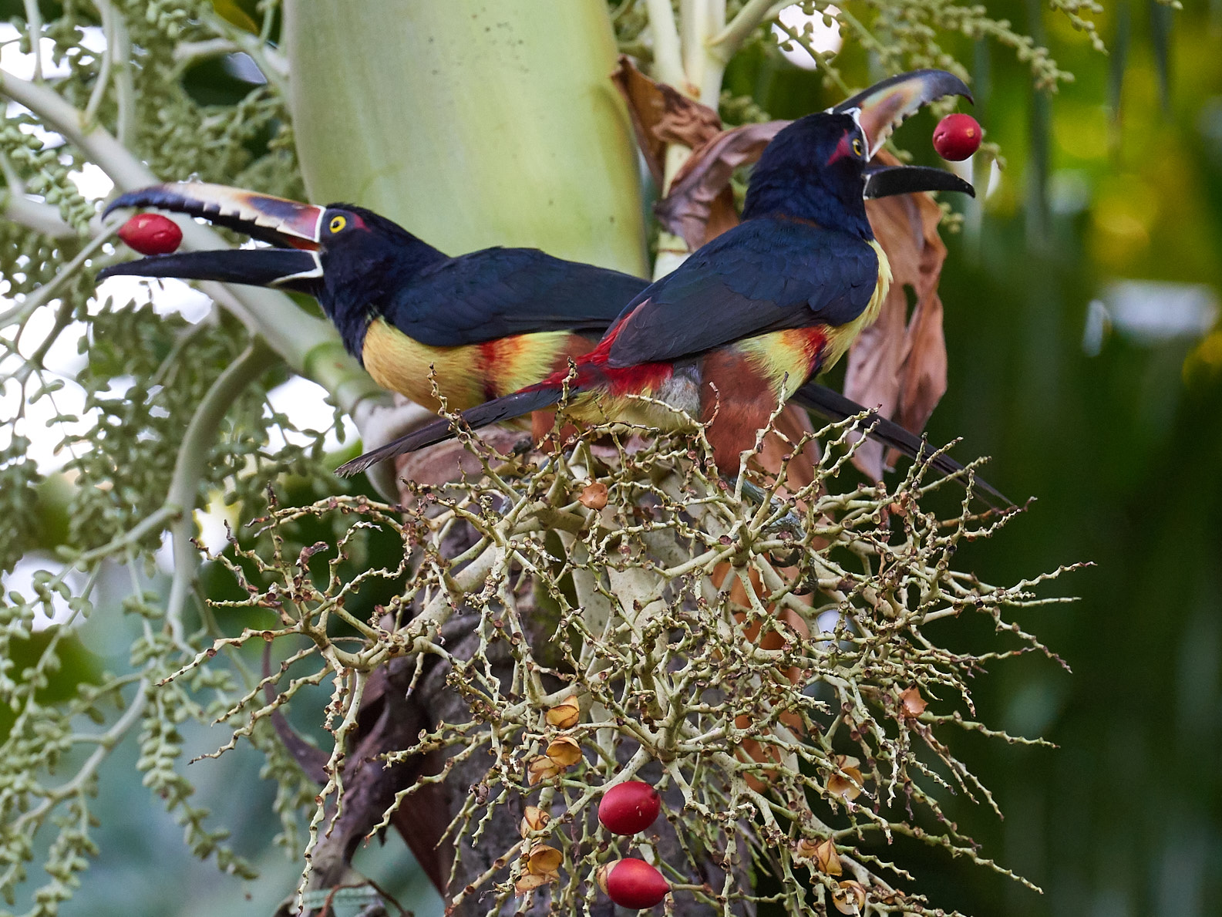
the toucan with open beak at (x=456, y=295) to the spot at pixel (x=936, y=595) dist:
28.9 cm
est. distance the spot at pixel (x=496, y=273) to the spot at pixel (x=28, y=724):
32.8 cm
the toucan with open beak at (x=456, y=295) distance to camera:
93.5 cm
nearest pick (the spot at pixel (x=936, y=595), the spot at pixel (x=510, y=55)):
the spot at pixel (x=936, y=595)
